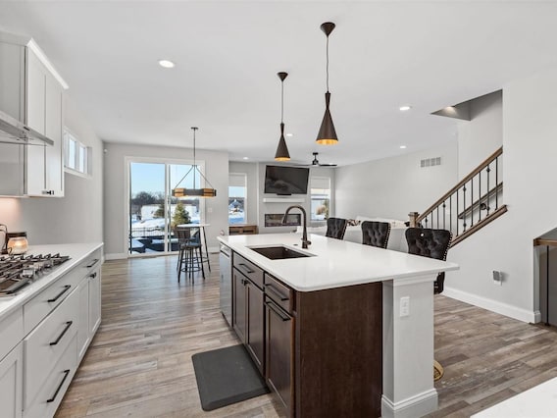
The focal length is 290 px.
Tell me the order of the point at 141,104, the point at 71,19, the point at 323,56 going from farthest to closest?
the point at 141,104
the point at 323,56
the point at 71,19

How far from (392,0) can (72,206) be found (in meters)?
4.74

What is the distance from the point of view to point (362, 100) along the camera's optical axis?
400cm

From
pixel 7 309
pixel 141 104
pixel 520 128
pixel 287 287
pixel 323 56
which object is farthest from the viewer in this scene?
pixel 141 104

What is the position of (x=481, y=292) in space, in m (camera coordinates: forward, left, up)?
(3.69, -2.65, -1.10)

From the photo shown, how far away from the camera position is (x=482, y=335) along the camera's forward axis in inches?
114

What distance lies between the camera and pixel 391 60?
2.87m

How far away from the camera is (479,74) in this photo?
3109 millimetres

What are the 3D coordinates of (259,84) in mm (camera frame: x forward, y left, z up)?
(3525, 225, 1497)

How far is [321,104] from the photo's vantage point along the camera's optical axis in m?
4.18

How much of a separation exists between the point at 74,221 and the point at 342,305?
443cm

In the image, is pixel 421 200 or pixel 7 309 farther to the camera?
pixel 421 200

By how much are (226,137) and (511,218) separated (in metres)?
5.23

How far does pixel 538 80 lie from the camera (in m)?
3.12

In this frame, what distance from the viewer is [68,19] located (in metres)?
2.31

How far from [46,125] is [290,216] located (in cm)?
867

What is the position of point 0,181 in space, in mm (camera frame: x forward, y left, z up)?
(2129, 1950, 196)

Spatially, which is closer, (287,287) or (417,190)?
(287,287)

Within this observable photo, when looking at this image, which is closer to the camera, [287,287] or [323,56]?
[287,287]

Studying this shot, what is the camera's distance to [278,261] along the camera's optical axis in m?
2.11

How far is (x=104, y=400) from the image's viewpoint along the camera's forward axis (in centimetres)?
208

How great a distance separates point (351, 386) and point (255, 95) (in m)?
3.44

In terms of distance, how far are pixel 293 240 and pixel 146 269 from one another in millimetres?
4058
